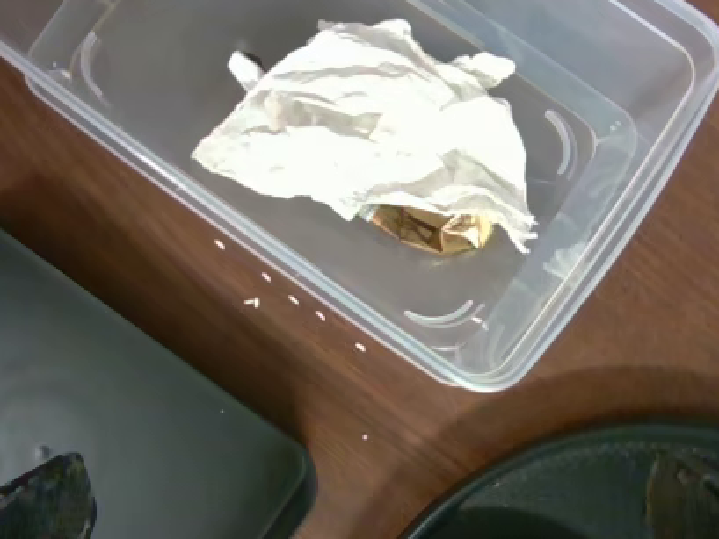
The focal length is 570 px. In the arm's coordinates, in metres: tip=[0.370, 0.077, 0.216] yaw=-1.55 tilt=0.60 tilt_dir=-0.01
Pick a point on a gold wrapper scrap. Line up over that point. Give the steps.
Gold wrapper scrap: pixel (440, 234)
Spot straight below the gripper: (366, 400)
Gap right in the picture ~ 0.038 m
Gap up in the picture ~ 0.087 m
Picture right, in the arm's axes = (cos(yaw), sin(yaw)) = (cos(-1.55), sin(-1.55)) = (0.021, -1.000)
Picture up, in the arm's axes = (-sin(yaw), cos(yaw)) = (1.000, 0.021)
Move = gap right * picture right + gap up * picture up = 0.038 * (0.021, -1.000) + 0.087 * (1.000, 0.021) = (0.088, -0.036) m
Target = tip + move = (0.370, 0.077) + (0.088, -0.036) = (0.458, 0.041) m
Distance to move = sqrt(0.088**2 + (-0.036)**2) = 0.095 m
Lined up already (within 0.02 m)? 0.095 >= 0.02, so no
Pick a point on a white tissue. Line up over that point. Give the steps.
White tissue: pixel (366, 127)
Spot straight below the gripper: (366, 400)
Gap right in the picture ~ -0.001 m
Gap up in the picture ~ 0.140 m
Picture right, in the arm's axes = (cos(yaw), sin(yaw)) = (cos(-1.55), sin(-1.55)) = (0.021, -1.000)
Picture up, in the arm's axes = (-sin(yaw), cos(yaw)) = (1.000, 0.021)
Move = gap right * picture right + gap up * picture up = -0.001 * (0.021, -1.000) + 0.140 * (1.000, 0.021) = (0.140, 0.004) m
Target = tip + move = (0.370, 0.077) + (0.140, 0.004) = (0.510, 0.081) m
Distance to move = sqrt(0.140**2 + 0.004**2) = 0.140 m
Lined up already (within 0.02 m)? 0.140 >= 0.02, so no
